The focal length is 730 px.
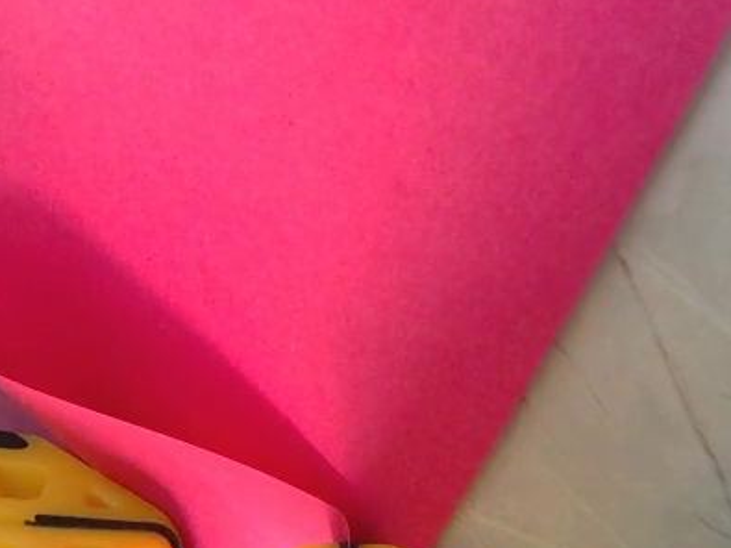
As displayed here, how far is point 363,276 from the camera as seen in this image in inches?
2.93

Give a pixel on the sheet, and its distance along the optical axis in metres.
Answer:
(311, 141), 0.072 metres

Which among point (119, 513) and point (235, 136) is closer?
point (235, 136)

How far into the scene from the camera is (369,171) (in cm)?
7.0

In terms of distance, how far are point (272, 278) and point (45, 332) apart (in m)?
0.054

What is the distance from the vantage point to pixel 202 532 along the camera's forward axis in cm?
10.9

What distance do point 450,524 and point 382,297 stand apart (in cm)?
2.9

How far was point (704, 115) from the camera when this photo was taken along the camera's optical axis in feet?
0.174

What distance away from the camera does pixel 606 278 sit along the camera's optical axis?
0.201 feet

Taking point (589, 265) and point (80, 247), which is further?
point (80, 247)

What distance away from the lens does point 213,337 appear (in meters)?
0.091

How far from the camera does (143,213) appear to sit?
91 millimetres

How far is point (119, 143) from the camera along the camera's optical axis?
8.9cm

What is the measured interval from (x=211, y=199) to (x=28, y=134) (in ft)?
0.116

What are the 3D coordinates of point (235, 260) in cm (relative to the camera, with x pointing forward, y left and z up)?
(8.4, 1.5, 0.2)

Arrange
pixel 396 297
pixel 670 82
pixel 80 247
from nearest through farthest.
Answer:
pixel 670 82, pixel 396 297, pixel 80 247

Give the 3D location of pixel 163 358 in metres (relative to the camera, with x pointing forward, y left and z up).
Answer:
(0.099, 0.028, -0.012)
